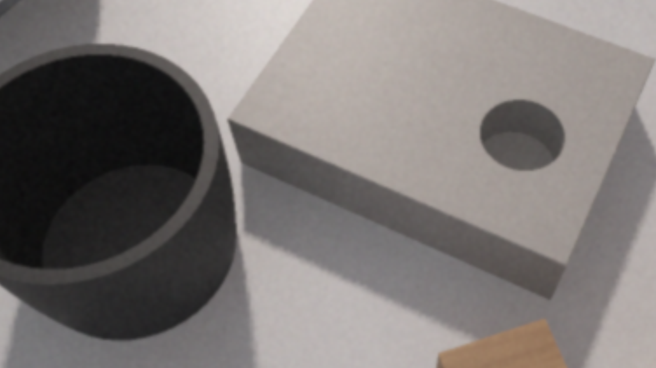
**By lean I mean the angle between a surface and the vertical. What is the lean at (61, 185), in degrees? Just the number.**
9

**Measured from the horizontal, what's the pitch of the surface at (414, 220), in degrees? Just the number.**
90

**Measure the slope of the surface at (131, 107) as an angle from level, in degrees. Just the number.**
86

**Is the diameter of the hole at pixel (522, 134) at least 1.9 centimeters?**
Yes.

